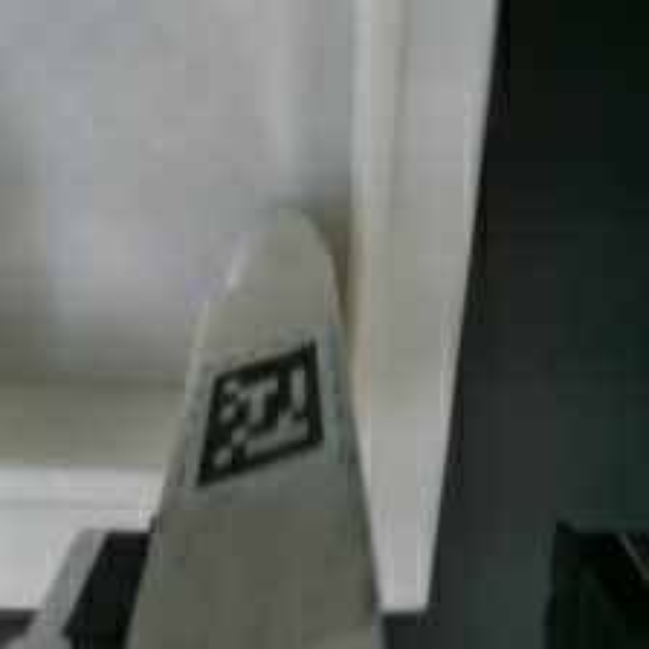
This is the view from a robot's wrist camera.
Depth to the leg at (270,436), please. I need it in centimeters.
approx. 8 centimeters
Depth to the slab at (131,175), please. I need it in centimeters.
approx. 13 centimeters
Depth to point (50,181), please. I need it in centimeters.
approx. 13 centimeters
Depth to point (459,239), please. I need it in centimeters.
approx. 12 centimeters
